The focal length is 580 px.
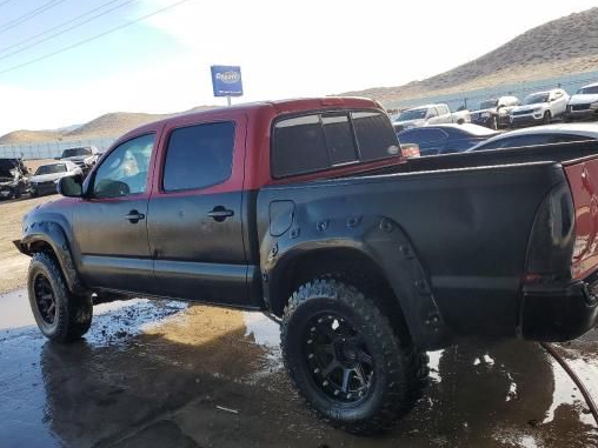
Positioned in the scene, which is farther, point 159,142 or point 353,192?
point 159,142

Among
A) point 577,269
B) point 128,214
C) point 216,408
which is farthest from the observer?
point 128,214

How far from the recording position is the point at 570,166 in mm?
2638

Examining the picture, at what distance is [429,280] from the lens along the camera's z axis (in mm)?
2993

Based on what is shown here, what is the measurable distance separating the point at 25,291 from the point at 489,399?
702 centimetres

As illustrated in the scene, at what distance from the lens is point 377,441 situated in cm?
334

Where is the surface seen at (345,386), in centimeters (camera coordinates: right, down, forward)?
(28, 97, 345)

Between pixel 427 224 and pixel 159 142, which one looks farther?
pixel 159 142

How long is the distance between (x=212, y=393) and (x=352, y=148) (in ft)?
6.98

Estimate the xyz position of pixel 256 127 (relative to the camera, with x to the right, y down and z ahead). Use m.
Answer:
(-0.28, -0.64, 3.89)

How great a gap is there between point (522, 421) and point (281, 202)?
1.92 meters

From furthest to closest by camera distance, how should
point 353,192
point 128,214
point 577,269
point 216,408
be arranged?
point 128,214 > point 216,408 > point 353,192 > point 577,269

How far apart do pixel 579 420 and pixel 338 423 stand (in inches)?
54.9

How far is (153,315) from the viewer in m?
6.50

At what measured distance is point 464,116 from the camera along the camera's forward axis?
28366 millimetres

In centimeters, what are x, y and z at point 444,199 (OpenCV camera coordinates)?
(71, -12, 285)

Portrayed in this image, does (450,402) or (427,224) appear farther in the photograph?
(450,402)

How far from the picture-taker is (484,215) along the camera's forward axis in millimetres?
2734

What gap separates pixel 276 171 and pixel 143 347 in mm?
2517

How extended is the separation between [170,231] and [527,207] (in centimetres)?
266

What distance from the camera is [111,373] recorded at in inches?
191

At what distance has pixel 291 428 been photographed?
3.61m

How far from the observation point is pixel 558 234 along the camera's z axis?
2.58 m
